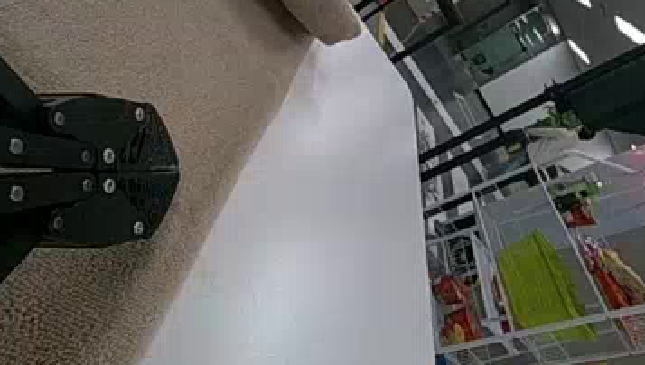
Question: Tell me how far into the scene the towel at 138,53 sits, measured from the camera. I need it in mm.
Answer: 256

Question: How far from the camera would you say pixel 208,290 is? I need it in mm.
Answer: 229

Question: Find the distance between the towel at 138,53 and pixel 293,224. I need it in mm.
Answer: 171

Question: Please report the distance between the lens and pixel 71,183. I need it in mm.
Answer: 133

